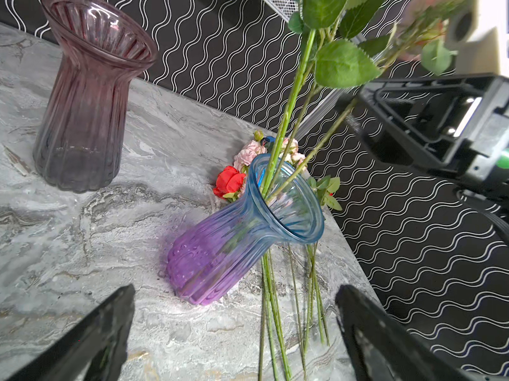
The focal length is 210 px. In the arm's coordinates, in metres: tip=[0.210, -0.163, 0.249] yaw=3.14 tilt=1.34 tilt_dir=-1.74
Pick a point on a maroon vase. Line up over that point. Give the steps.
Maroon vase: at (65, 152)
Spot straight below the gripper: (110, 373)
Offset right in the picture ≈ -0.142 m
Offset up in the picture ≈ 0.180 m
Picture right, in the arm's axes = (cos(yaw), sin(yaw)) = (cos(3.14), sin(3.14)) = (-1.000, 0.002)
Picture up, in the arm's axes = (-sin(yaw), cos(yaw)) = (-0.002, -1.000)
Move = offset right * picture right + offset up * picture up = -0.142 * (-1.000, 0.002) + 0.180 * (-0.002, -1.000) = (0.142, -0.180) m
Goal = tip + move = (0.210, -0.163) + (0.142, -0.180) = (0.352, -0.343) m
Length of the move = sqrt(0.142^2 + (-0.180)^2) = 0.229 m
Lined up before the move (within 0.02 m)? 0.229 >= 0.02, so no
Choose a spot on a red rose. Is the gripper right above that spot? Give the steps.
Red rose: at (231, 179)
Spot straight below the gripper: (110, 373)
Offset right in the picture ≈ 0.111 m
Offset up in the picture ≈ 0.307 m
Picture right, in the arm's axes = (cos(yaw), sin(yaw)) = (cos(3.14), sin(3.14)) = (-1.000, 0.002)
Picture up, in the arm's axes = (-sin(yaw), cos(yaw)) = (-0.002, -1.000)
Move = offset right * picture right + offset up * picture up = 0.111 * (-1.000, 0.002) + 0.307 * (-0.002, -1.000) = (-0.112, -0.307) m
Goal = tip + move = (0.210, -0.163) + (-0.112, -0.307) = (0.098, -0.470) m
Length of the move = sqrt((-0.112)^2 + (-0.307)^2) = 0.327 m
Lined up (within 0.02 m)? 0.327 >= 0.02, so no
